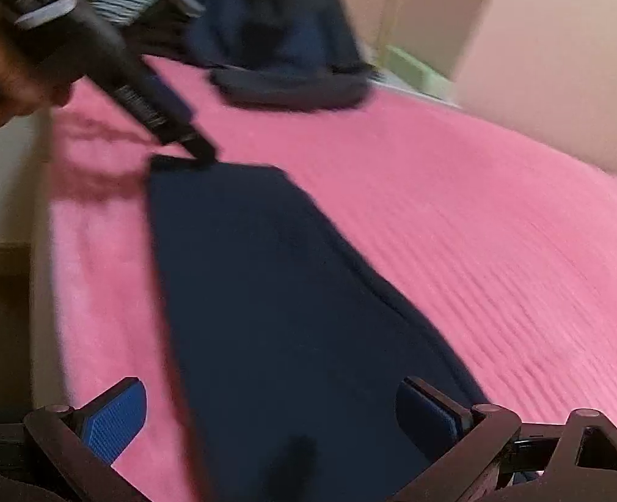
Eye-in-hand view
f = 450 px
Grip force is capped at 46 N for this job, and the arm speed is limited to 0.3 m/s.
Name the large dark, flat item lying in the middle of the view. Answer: A piece of dark navy fabric
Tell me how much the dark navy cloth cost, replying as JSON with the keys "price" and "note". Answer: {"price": null, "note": "The photo can't show what the cloth cost."}
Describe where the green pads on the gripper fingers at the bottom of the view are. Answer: The pads on the gripper fingers are blue, not green, and they are on the inner sides of the fingertips at the lower left and lower right.
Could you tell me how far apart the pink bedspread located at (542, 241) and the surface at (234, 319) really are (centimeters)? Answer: 46.6 centimeters
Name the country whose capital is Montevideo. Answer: Montevideo is the capital of Uruguay.
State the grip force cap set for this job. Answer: The grip force is capped at 46 N.
